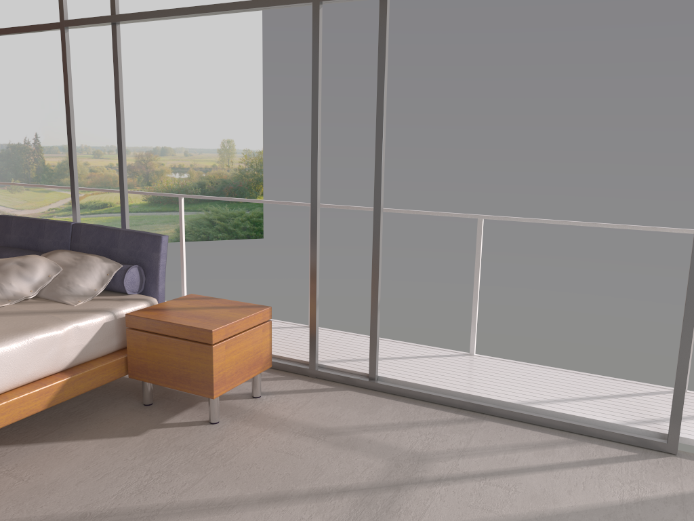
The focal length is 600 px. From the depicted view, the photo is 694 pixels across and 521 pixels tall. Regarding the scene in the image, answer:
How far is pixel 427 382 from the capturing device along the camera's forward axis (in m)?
3.79

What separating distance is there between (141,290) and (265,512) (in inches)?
75.2

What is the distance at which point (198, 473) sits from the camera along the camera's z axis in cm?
283

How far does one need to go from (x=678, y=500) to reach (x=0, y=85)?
76.5ft

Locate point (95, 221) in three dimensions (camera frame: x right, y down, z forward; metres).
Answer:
(-9.41, -1.46, 22.47)

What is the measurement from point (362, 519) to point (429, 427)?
3.07 feet

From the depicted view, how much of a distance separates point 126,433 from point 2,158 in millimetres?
21193

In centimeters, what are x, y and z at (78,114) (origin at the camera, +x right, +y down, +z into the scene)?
(-966, -523, 2160)

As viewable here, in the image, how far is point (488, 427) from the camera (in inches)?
132

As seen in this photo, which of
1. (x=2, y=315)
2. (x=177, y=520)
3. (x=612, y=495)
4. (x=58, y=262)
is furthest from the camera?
(x=58, y=262)

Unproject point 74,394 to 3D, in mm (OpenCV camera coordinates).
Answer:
(-1457, 715, 3211)

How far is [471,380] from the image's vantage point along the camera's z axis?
151 inches

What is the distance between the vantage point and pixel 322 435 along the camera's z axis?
10.6 feet

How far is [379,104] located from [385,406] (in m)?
1.80

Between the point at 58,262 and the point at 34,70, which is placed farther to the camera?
the point at 34,70

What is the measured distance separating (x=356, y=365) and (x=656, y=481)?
6.17 ft

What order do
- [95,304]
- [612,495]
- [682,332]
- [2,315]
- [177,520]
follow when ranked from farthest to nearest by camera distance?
[95,304] > [2,315] > [682,332] > [612,495] > [177,520]

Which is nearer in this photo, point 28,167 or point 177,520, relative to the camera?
point 177,520

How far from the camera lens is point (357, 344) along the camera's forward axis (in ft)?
14.8

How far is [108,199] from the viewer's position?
22.5m

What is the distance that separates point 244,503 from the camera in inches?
103

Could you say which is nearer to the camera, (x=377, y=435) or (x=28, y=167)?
(x=377, y=435)

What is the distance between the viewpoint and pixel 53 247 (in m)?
4.33
